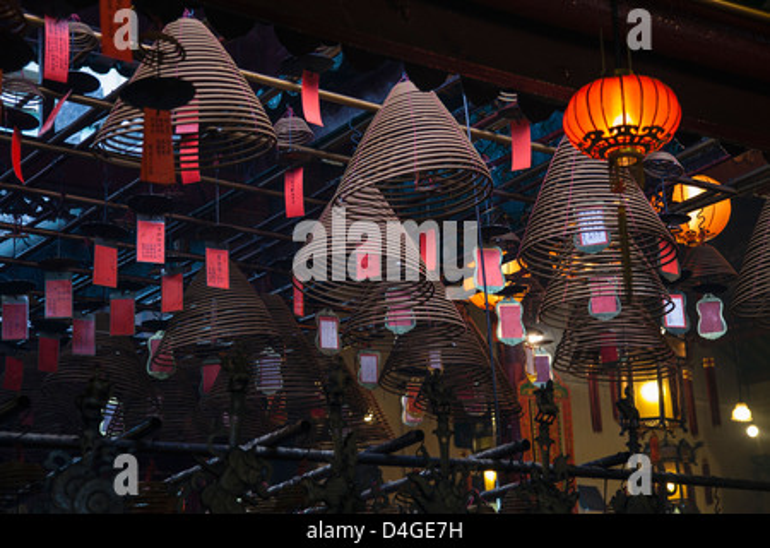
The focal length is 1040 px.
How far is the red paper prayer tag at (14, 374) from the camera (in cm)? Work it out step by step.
Opposite edges: (15, 357), (12, 390)
Actual size: about 25.6 cm
Size in pixels = sqrt((15 - 12)^2 + (390 - 357)^2) = 33 px
Distance = focal length * actual size / size in pixels = 1040 * 25.6 / 33 = 806.8 cm
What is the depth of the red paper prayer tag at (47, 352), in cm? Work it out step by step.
Opposite edges: (49, 336), (47, 372)
Actual size: about 25.7 cm
Size in pixels = sqrt((49 - 47)^2 + (372 - 336)^2) = 36 px
Distance = focal length * actual size / size in pixels = 1040 * 25.7 / 36 = 742.4 cm
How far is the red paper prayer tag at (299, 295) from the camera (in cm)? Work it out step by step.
Opposite edges: (299, 281), (298, 316)
Actual size: about 23.2 cm
Size in pixels = sqrt((299 - 298)^2 + (316 - 281)^2) = 35 px
Distance = focal length * actual size / size in pixels = 1040 * 23.2 / 35 = 689.4 cm
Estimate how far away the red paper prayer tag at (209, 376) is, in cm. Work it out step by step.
Opposite edges: (213, 362), (203, 393)
Actual size: about 22.8 cm
Size in pixels = sqrt((213 - 203)^2 + (393 - 362)^2) = 33 px
Distance = focal length * actual size / size in pixels = 1040 * 22.8 / 33 = 718.5 cm
